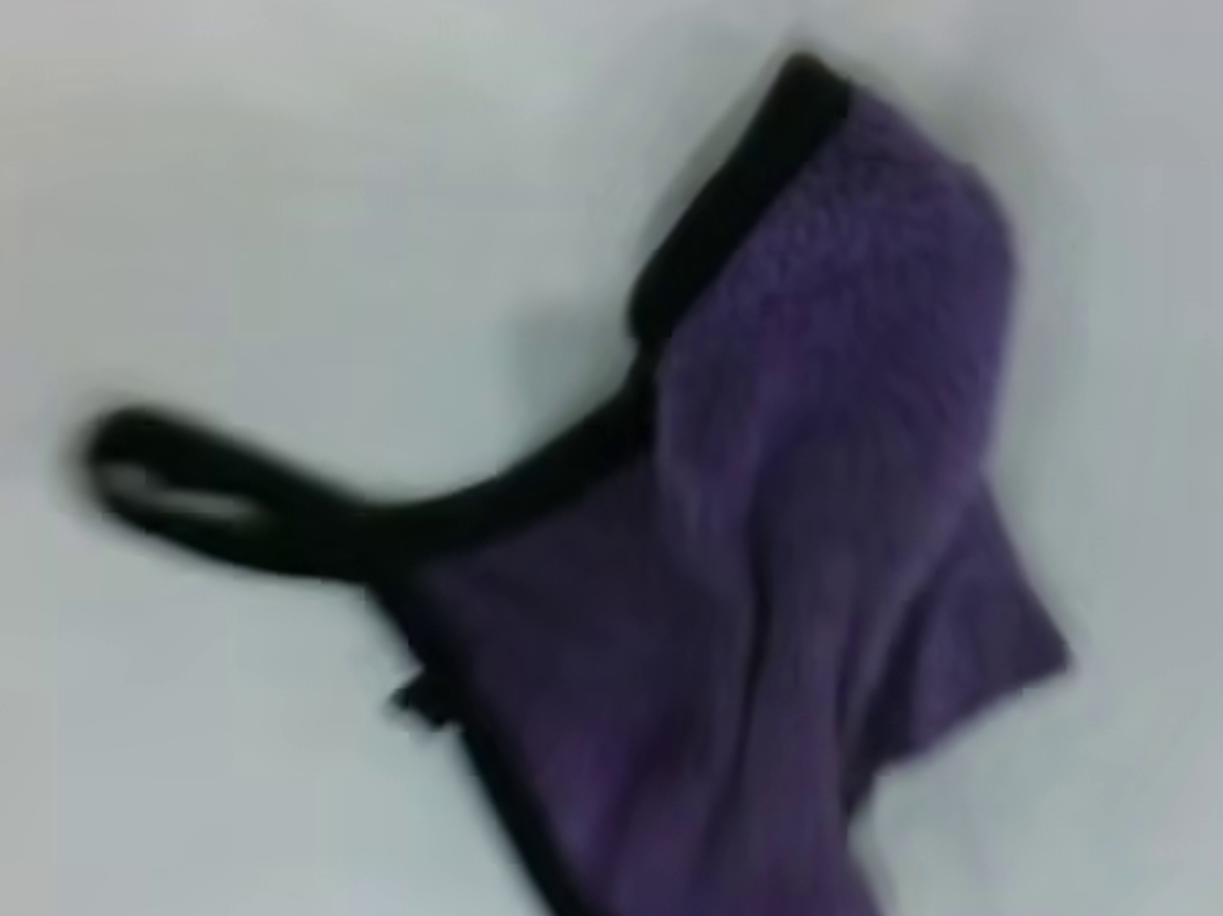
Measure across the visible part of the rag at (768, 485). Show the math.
True size ≈ 11.2 cm
Edge pixels: (475, 764), (1010, 256)
Apparent size = √((1010 − 475)² + (764 − 256)²) = 738 px
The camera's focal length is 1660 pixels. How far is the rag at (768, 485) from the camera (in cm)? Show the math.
Distance from the camera = focal length × true size / apparent size = 1660 × 11.2 / 738 = 25.2 cm
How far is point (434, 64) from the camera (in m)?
0.23
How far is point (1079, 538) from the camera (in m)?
0.26
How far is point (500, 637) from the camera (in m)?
0.26
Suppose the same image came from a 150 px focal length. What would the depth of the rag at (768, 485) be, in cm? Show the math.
Distance from the camera = focal length × true size / apparent size = 150 × 11.2 / 738 = 2.3 cm
